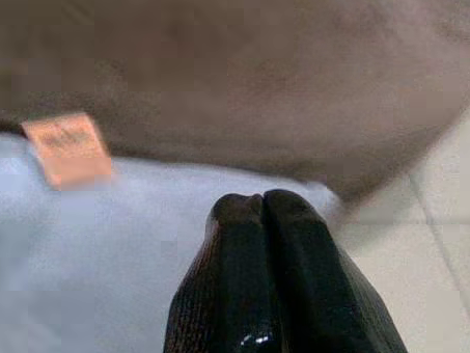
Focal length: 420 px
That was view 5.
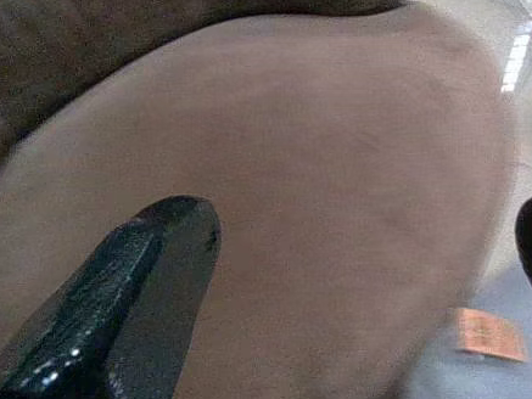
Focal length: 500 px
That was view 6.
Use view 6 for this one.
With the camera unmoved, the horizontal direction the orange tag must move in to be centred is left.
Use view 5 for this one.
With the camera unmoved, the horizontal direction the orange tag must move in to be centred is right.
